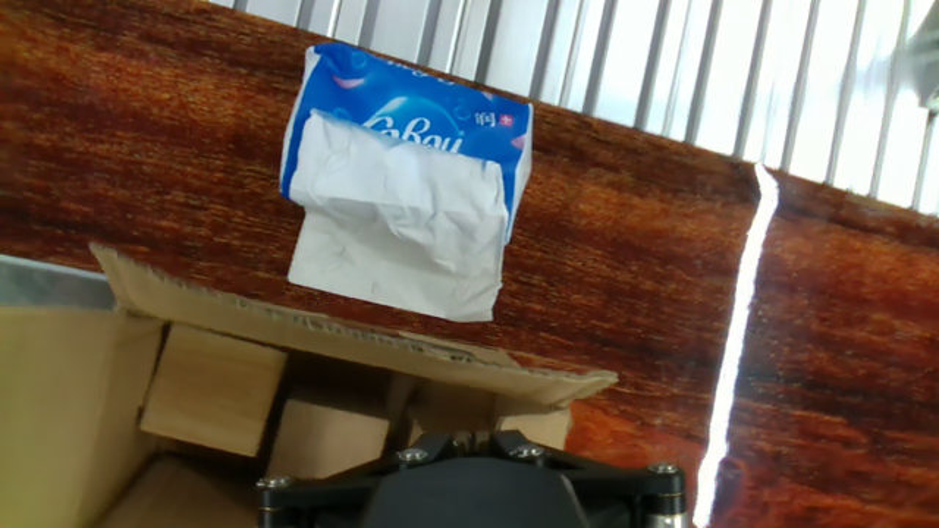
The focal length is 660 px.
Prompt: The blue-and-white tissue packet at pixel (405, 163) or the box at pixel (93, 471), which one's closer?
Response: box

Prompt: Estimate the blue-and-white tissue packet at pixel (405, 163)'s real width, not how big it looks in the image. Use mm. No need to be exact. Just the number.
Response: 143

